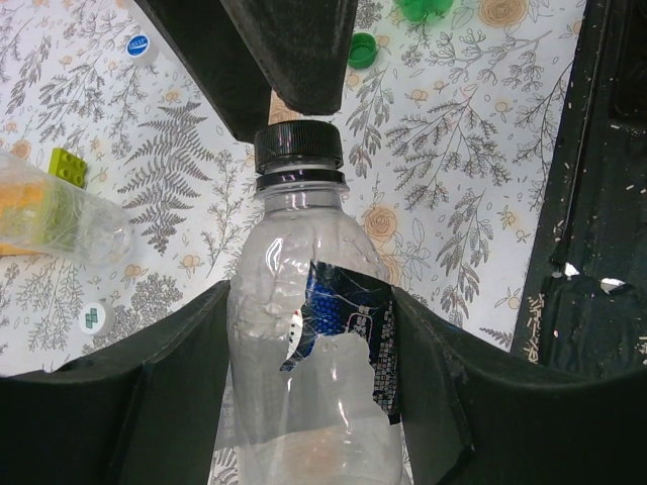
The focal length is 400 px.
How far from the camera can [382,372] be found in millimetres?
114

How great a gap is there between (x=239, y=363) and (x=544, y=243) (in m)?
0.265

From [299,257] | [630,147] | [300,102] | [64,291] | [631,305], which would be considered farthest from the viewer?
[64,291]

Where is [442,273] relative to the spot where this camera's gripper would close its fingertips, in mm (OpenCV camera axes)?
(98, 3, 152)

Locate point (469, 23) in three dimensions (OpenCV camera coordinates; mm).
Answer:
(136, -197, 347)

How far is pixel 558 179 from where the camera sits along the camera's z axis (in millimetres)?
302

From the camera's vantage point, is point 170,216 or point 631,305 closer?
point 631,305

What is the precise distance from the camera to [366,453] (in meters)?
0.108

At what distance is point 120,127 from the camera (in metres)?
0.410

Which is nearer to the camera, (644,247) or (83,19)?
(644,247)

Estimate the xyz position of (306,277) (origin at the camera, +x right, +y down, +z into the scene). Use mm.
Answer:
(-2, 9, 109)

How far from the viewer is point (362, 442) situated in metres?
0.108

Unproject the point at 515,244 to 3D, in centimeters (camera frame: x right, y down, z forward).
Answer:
(14.9, -0.2, 29.4)

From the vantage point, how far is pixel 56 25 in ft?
1.555

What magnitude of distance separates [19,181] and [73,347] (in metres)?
0.169

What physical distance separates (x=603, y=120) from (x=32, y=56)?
1.972 ft

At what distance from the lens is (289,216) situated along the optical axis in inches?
4.75

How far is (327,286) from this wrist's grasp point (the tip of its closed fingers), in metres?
0.043

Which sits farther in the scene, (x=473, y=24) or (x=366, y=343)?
(x=473, y=24)

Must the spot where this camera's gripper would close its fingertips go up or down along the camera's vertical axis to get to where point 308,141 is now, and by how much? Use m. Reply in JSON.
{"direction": "up", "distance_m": 0.050}

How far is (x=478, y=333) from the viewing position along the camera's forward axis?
11.23 inches

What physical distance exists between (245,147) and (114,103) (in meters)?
0.170

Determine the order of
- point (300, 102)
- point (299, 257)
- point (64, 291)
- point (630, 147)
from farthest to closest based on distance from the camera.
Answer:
point (64, 291)
point (630, 147)
point (299, 257)
point (300, 102)

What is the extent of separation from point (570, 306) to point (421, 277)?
0.106m

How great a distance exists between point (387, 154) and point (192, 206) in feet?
0.598

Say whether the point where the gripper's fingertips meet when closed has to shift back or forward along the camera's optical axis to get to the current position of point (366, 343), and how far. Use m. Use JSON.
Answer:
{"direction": "back", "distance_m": 0.039}

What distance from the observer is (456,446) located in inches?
3.12
